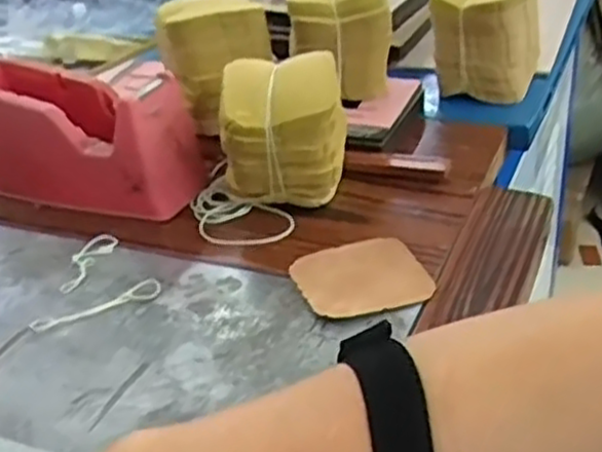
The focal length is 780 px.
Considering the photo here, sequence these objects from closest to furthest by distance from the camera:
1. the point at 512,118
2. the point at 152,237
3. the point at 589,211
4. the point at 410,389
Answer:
the point at 410,389, the point at 152,237, the point at 512,118, the point at 589,211

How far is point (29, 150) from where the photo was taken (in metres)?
0.599

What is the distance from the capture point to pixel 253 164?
0.543m

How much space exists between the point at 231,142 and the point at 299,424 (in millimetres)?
301

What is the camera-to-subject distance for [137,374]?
17.16 inches

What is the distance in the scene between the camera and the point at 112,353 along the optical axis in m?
0.454

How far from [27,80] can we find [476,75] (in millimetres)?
374

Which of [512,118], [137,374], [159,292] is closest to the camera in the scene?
[137,374]

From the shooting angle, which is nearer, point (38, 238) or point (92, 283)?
point (92, 283)

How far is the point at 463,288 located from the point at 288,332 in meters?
0.112

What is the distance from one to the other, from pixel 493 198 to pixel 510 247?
6.8 cm

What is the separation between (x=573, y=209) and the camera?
1940 mm

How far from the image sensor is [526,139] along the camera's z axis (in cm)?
66.4

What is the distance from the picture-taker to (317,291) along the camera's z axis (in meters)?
0.484

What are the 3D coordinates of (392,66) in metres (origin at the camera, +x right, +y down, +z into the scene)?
(0.092, -0.159, 0.781)

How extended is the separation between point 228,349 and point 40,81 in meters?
0.305

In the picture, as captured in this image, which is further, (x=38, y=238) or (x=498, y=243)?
(x=38, y=238)

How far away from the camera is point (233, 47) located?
2.015ft

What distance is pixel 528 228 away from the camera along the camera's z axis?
20.44 inches

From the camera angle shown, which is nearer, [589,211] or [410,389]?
[410,389]

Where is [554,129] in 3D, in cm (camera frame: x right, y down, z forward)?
(32.9, -12.5, 100.6)

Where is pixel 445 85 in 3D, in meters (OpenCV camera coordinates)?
(0.132, -0.127, 0.710)

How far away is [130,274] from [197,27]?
197 millimetres
